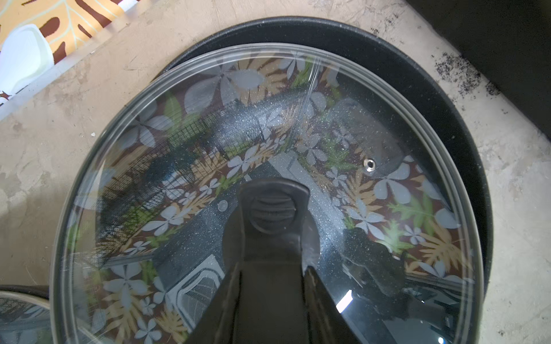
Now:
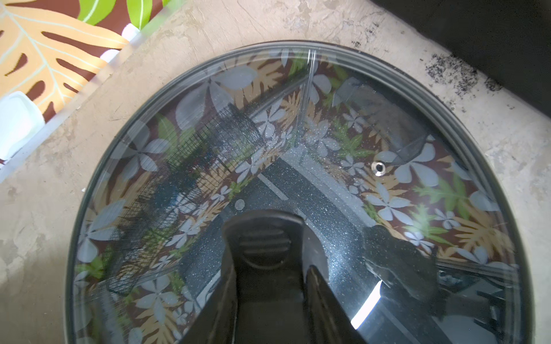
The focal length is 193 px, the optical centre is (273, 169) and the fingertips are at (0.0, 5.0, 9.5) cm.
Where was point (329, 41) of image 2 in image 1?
[349, 24]
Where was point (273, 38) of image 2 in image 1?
[296, 12]
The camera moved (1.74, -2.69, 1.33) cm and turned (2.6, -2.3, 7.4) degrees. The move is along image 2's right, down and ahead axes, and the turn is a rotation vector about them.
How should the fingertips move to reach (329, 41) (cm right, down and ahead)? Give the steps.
Same point in image 1: (349, 24)
Lens distortion: small, but non-square pixels can throw off triangulation
Depth by eye ≈ 24.8 cm
Right of the camera ≈ 7.2 cm
Down from the camera ≈ -15.4 cm
From the fingertips = (right, down, depth) - fingertips = (7.2, -15.4, 24.8) - (0.0, 5.0, 9.5) = (7.2, -20.4, 15.3) cm
Between the fingers? no
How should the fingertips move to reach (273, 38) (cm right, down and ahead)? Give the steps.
Same point in image 1: (296, 12)
Lens distortion: small, but non-square pixels can throw off triangulation
Depth by eye ≈ 25.8 cm
Right of the camera ≈ 0.0 cm
Down from the camera ≈ -16.4 cm
From the fingertips = (right, down, depth) - fingertips = (0.0, -16.4, 25.8) - (0.0, 5.0, 9.5) = (0.0, -21.4, 16.3) cm
Between the fingers? no
